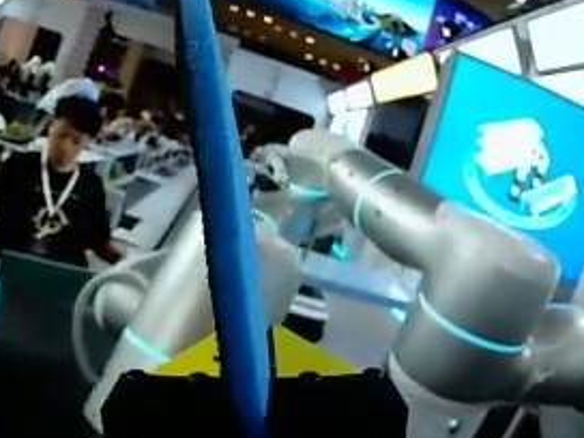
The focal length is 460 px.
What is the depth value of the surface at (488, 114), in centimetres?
149.4cm
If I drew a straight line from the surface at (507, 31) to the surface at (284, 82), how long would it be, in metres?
3.564m
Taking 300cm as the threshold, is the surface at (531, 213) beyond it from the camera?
no
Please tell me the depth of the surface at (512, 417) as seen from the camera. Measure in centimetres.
177.4cm
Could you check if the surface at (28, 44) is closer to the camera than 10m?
yes
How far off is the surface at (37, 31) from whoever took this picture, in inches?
217.8in
